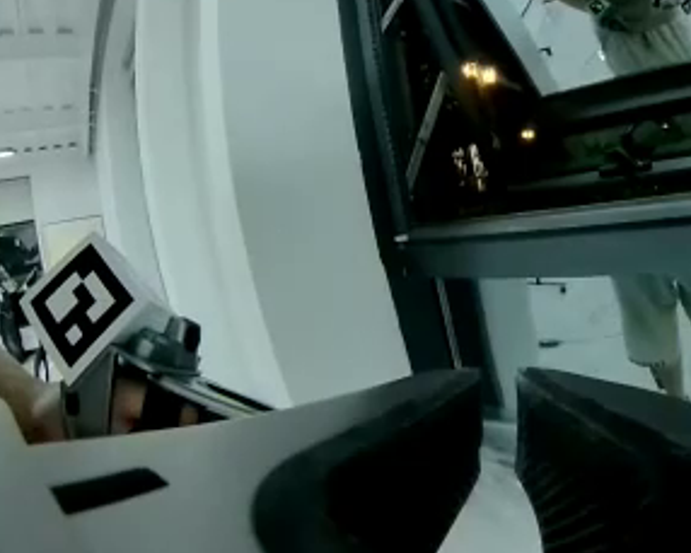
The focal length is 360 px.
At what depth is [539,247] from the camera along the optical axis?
1.592 feet

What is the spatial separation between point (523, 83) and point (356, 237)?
30.33 inches

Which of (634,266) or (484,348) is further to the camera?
(484,348)

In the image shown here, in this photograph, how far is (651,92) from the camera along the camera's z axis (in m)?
0.682

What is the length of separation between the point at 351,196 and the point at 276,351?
0.284 meters

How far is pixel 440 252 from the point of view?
65.0 centimetres

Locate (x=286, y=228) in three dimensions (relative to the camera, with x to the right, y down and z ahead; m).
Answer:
(-0.092, -0.073, 0.596)

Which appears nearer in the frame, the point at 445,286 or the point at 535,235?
the point at 535,235

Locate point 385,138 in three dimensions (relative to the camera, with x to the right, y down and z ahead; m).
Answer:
(0.064, -0.256, 0.664)

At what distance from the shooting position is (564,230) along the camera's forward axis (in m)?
0.443

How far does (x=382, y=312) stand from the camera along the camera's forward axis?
2.332 feet

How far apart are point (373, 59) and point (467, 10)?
1.408ft

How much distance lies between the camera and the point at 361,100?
656 mm

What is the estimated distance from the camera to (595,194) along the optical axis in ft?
2.116

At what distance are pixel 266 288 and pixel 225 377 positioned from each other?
3.275 feet

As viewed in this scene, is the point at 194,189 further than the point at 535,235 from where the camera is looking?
Yes

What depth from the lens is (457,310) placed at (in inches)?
32.52

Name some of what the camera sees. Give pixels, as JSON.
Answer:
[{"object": "dark-framed window", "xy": [605, 59]}]
